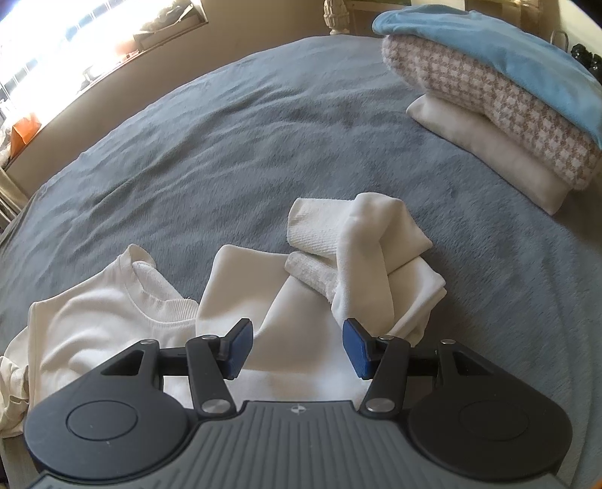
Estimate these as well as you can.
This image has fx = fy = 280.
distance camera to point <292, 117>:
378mm
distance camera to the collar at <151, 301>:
232mm
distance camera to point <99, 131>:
1109mm
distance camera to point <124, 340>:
231mm
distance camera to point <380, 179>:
271mm
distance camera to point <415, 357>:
86mm
